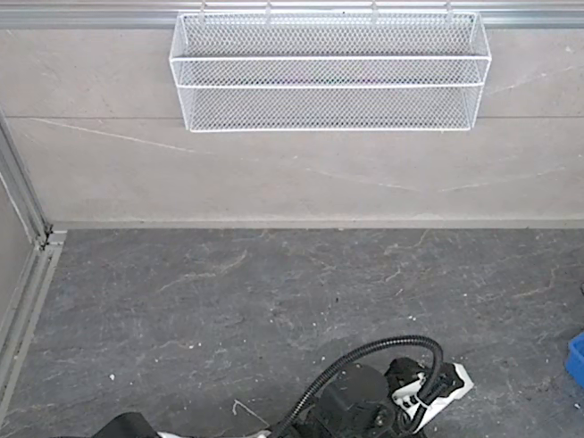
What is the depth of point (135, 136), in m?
1.118
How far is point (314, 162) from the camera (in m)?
1.164
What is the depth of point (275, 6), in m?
0.927
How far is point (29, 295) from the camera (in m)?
1.184
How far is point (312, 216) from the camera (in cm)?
126.3
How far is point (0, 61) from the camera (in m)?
1.011
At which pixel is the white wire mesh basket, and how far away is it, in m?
(224, 82), 0.959 m
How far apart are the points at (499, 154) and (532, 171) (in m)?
0.085
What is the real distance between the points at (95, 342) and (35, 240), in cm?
32.4
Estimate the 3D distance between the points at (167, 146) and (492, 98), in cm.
55.7
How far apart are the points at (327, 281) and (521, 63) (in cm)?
47.4
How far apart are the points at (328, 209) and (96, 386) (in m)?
0.526
